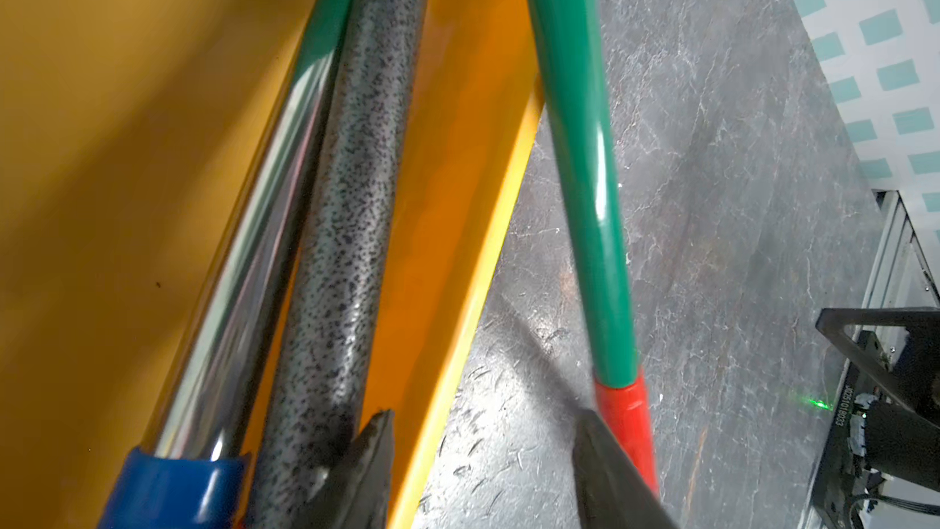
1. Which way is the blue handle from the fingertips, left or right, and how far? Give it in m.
Left 0.063 m.
